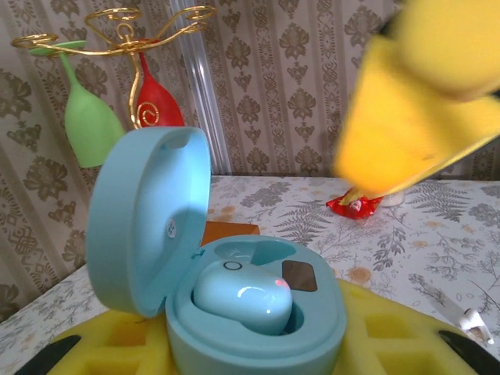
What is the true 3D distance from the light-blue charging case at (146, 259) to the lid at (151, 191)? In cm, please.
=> The distance of the light-blue charging case at (146, 259) from the lid at (151, 191) is about 1.6 cm.
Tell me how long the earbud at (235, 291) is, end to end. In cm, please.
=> Along its longest axis, the earbud at (235, 291) measures 2.1 cm.
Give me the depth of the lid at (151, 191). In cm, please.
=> The lid at (151, 191) lies at roughly 7.1 cm from the camera.
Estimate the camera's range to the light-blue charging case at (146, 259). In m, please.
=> Along the camera's viewing axis, the light-blue charging case at (146, 259) is 0.067 m out.
